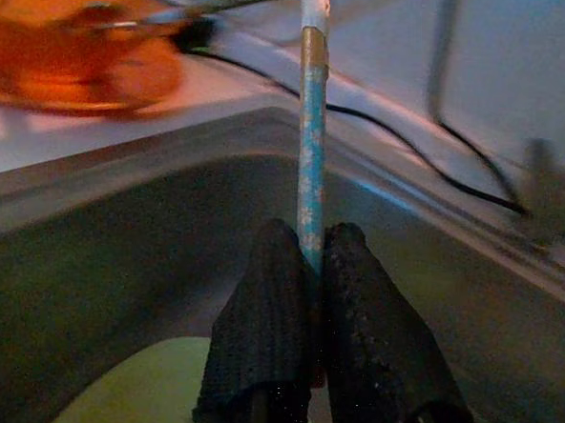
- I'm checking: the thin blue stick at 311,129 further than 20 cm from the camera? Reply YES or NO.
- NO
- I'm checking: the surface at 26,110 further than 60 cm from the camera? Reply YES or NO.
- NO
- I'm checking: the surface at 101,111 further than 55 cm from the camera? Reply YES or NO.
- NO
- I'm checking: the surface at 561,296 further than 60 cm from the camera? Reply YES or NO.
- NO
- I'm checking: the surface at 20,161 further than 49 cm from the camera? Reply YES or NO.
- NO
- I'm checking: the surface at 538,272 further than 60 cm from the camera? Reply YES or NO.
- NO
